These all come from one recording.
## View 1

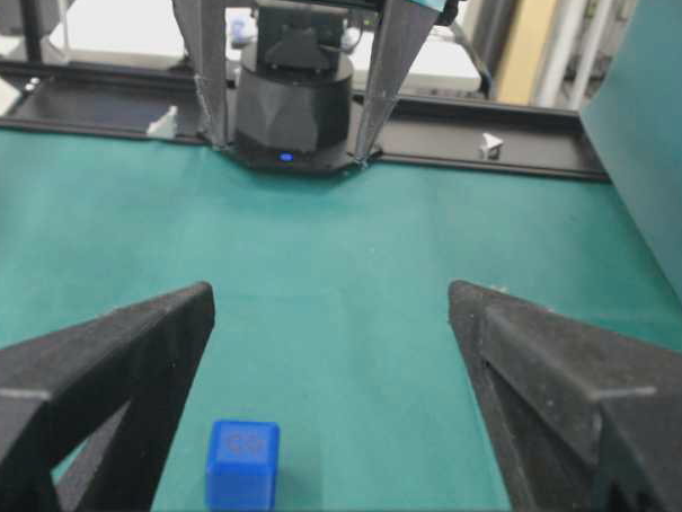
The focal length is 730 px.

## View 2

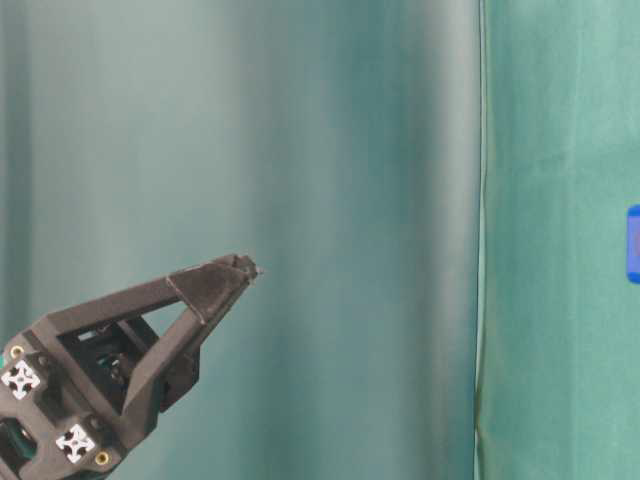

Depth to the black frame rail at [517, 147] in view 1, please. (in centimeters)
83.1
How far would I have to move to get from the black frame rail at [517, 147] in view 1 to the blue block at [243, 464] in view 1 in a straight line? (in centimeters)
55.4
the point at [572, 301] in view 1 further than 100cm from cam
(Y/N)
N
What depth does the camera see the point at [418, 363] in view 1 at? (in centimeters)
54.0
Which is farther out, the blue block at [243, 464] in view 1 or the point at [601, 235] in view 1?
point at [601, 235] in view 1
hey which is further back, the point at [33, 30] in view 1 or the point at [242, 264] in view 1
point at [33, 30] in view 1
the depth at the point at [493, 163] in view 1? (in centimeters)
78.6
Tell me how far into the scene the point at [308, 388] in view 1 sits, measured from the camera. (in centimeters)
50.6
